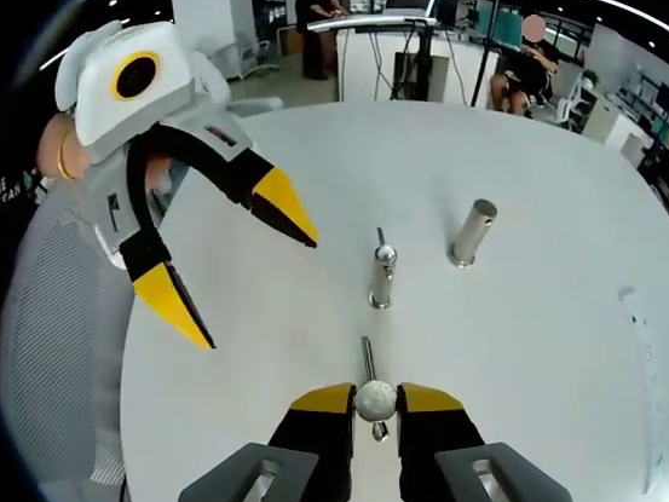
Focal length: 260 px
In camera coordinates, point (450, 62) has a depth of 1.36 meters.
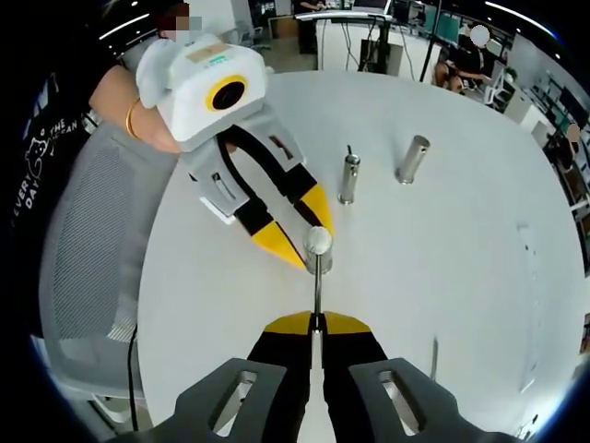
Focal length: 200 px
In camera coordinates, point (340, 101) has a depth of 0.30 meters.
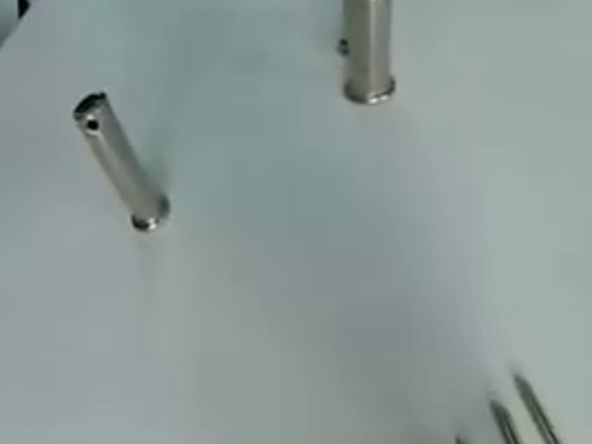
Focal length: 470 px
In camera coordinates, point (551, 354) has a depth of 0.13 meters.
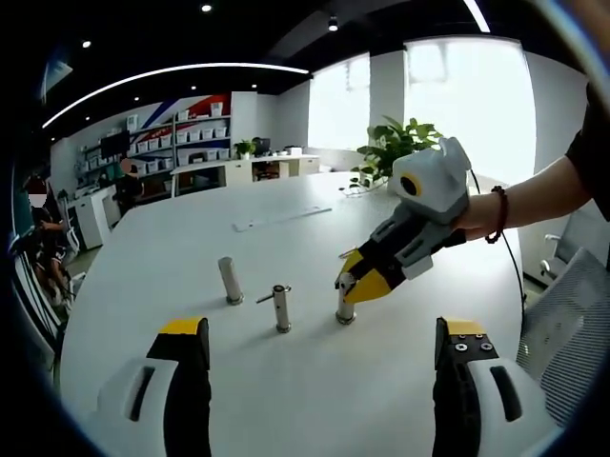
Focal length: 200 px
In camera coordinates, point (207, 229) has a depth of 0.46 meters.
